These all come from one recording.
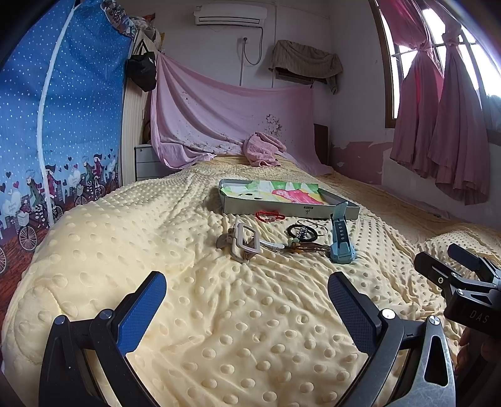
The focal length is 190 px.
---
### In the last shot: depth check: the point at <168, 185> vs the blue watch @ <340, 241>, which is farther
the point at <168, 185>

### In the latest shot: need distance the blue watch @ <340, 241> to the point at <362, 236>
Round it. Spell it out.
twelve centimetres

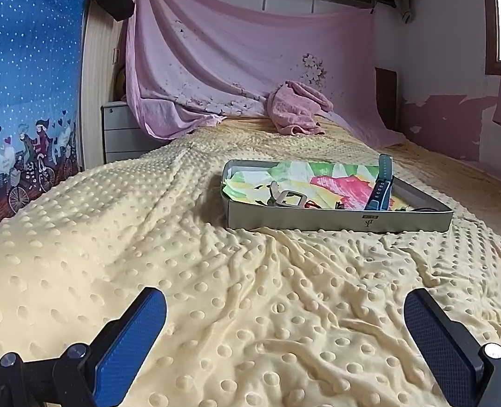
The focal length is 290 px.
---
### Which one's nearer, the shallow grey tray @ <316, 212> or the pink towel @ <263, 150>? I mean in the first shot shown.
the shallow grey tray

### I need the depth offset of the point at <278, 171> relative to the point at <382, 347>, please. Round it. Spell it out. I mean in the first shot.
one hundred eight centimetres

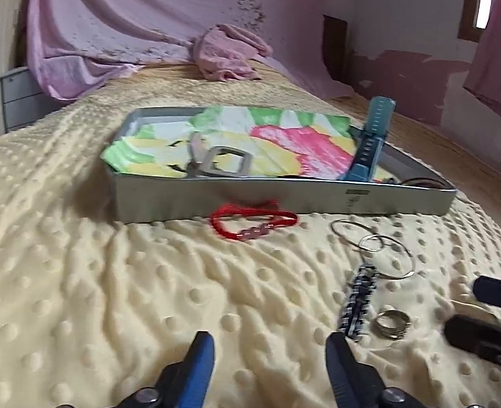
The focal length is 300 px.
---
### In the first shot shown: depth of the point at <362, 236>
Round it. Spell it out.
thirty-four centimetres

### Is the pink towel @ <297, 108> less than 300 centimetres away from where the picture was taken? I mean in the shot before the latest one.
yes

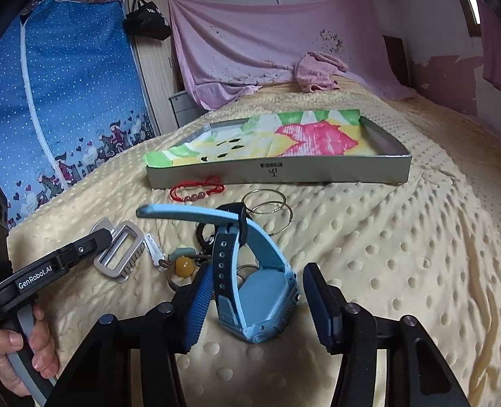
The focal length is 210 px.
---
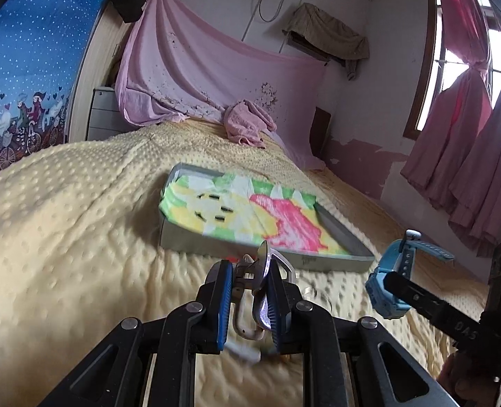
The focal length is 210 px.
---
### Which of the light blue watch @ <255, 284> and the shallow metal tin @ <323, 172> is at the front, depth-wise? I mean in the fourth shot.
the light blue watch

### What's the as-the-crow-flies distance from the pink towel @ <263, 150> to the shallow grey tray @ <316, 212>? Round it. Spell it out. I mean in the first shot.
one hundred thirteen centimetres

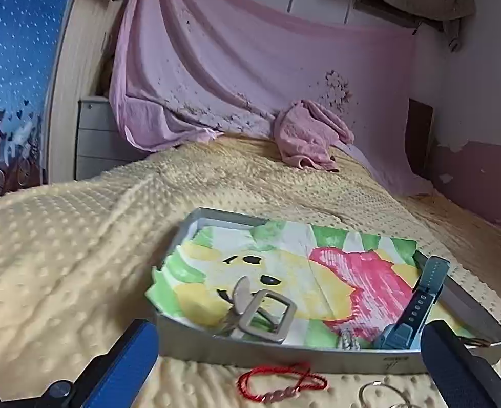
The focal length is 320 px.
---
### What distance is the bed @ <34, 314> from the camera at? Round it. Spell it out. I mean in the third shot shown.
eleven centimetres

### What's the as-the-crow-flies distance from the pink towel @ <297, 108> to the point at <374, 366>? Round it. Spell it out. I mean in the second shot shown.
one hundred thirty-five centimetres

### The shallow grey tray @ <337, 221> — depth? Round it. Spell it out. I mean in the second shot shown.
thirty-five centimetres

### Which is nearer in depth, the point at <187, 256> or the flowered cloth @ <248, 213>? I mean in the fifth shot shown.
the point at <187, 256>

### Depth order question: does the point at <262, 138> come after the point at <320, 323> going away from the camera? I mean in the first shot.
yes

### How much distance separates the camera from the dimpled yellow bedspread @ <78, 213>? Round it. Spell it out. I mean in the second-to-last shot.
nineteen centimetres

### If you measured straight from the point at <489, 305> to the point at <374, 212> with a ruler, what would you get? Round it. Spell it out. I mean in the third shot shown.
thirteen centimetres

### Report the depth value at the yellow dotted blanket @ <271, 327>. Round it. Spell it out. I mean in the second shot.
twenty-one centimetres

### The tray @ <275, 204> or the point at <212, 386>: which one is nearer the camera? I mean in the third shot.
the point at <212, 386>

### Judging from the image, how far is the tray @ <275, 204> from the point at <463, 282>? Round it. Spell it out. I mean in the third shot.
sixteen centimetres

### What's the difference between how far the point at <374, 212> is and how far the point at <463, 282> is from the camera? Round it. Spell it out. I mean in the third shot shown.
seven centimetres

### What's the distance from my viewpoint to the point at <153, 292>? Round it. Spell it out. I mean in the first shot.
nine centimetres

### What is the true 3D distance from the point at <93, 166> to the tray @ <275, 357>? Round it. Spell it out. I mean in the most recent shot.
one hundred forty-one centimetres

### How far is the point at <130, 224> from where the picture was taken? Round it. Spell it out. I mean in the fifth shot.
twenty-two centimetres

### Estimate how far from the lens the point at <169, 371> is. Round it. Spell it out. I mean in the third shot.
eight centimetres

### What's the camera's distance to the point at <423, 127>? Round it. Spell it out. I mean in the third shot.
one hundred eight centimetres

